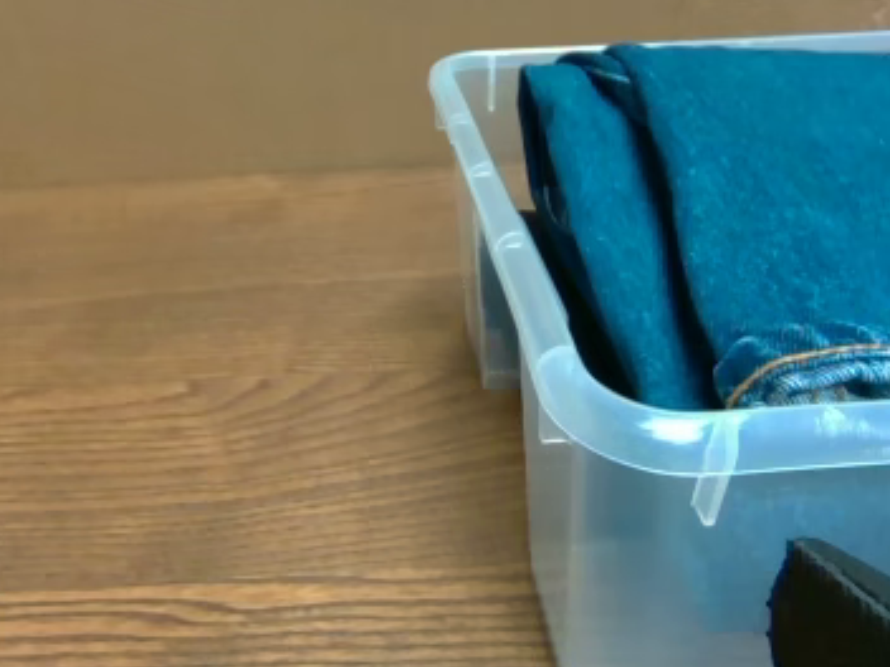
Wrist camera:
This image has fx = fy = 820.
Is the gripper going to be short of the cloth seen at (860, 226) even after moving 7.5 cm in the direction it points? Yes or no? yes
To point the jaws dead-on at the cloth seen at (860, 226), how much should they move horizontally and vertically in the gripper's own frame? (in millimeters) 148 mm right; 22 mm down
